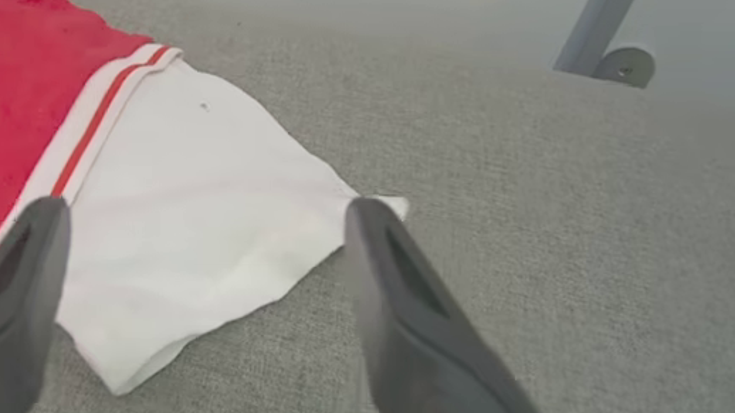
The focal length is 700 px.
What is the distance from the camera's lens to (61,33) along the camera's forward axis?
0.28m

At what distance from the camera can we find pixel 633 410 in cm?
24.3

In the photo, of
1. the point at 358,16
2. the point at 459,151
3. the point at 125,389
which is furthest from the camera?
the point at 358,16

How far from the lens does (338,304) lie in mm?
235

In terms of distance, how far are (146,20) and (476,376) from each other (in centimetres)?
29.8

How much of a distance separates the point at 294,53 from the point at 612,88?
0.527 feet

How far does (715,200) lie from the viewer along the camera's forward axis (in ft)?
1.10

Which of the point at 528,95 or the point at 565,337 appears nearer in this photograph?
the point at 565,337

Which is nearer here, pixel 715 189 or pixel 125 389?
pixel 125 389

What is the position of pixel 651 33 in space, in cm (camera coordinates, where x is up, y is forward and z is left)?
(13.7, 61.0, -21.7)

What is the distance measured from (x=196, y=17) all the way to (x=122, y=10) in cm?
3.8

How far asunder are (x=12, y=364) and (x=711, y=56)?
0.64m

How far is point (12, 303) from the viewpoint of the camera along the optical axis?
0.261 ft

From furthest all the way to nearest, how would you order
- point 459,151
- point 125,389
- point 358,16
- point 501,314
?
point 358,16
point 459,151
point 501,314
point 125,389

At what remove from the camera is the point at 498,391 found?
0.265ft

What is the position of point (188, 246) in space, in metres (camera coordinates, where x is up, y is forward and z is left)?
(-0.013, 0.226, 0.058)

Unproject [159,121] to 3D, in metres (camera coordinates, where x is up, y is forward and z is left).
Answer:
(0.032, 0.260, 0.078)

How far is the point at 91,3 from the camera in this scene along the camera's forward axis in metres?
0.33

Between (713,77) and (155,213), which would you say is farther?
(713,77)

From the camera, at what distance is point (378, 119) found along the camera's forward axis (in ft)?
1.03

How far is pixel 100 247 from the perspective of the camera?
0.703 feet

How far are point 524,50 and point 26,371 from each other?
53.3 cm

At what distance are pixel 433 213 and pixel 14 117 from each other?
0.526 ft
